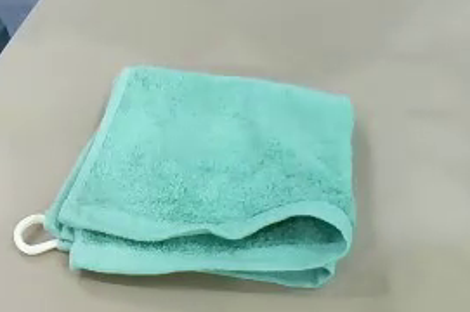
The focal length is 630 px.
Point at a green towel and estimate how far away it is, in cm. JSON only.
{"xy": [212, 174], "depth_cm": 41.7}
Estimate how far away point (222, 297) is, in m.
0.35
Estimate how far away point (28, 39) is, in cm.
51.0
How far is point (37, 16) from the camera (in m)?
0.54
